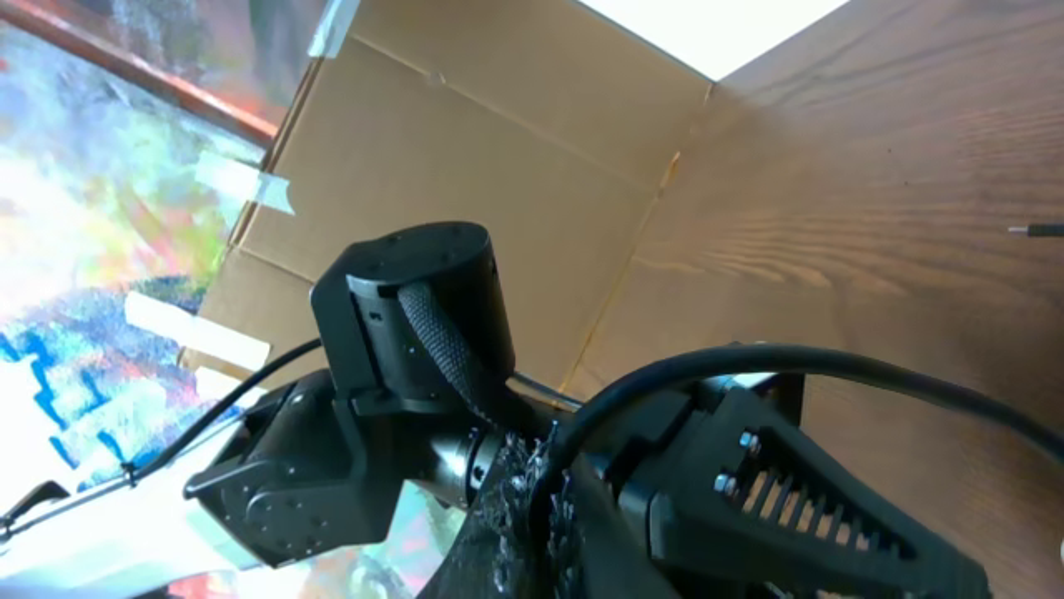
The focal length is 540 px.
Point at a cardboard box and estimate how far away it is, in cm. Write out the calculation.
Position in the image: (492, 113)
Endpoints: (290, 114), (620, 273)
Apparent span = sqrt((620 - 290)**2 + (273 - 114)**2) = 366 px
Physical span ~ 59.5 cm
Distance = focal length * physical span / apparent span = 540 * 59.5 / 366 = 87.8 cm
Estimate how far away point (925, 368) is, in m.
0.320
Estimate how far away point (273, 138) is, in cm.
84.4
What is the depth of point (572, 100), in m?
0.900
